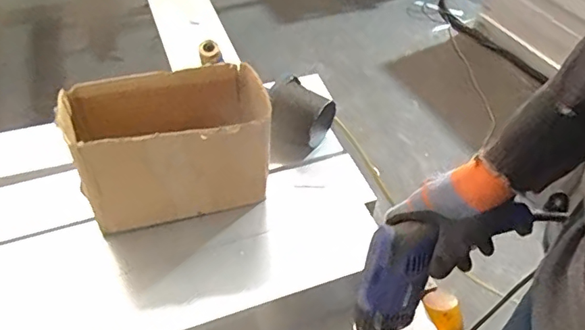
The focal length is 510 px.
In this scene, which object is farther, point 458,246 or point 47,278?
point 47,278

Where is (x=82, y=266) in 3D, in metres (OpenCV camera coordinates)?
(-0.289, 0.140, 0.703)

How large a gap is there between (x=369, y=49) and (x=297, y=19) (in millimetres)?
373

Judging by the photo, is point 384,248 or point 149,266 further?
point 149,266

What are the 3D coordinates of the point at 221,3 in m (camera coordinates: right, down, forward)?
(-0.323, -0.731, 2.316)

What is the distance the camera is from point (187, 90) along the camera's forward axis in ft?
2.250

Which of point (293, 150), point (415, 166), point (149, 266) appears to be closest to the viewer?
point (149, 266)

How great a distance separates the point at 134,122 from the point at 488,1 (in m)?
1.827

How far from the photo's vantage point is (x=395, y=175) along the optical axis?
178.0 cm

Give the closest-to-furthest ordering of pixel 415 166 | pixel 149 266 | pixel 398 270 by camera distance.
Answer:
1. pixel 398 270
2. pixel 149 266
3. pixel 415 166

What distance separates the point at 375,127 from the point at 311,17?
29.12 inches

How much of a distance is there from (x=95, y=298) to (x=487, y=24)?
2.157 m

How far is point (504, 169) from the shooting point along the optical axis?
0.481 metres

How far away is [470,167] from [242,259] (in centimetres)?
32.8

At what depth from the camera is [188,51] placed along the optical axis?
1701 mm

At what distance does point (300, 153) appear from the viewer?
0.789 metres

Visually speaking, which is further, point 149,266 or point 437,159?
point 437,159

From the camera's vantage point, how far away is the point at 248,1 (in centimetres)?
241.0

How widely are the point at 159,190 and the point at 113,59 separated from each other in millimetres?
1752

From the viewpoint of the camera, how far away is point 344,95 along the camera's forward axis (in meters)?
2.162

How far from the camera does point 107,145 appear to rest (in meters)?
0.588

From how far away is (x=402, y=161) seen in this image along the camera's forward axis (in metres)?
1.817

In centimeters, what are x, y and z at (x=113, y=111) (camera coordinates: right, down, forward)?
(-22.9, -6.8, 65.1)
